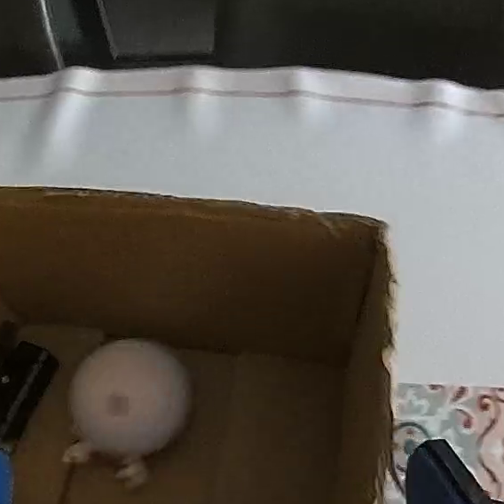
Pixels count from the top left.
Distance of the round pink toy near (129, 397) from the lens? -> 30.3 centimetres
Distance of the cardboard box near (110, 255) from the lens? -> 27.0 centimetres
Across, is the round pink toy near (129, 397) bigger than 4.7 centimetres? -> yes
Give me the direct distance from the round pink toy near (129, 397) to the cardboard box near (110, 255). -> 8.4 centimetres
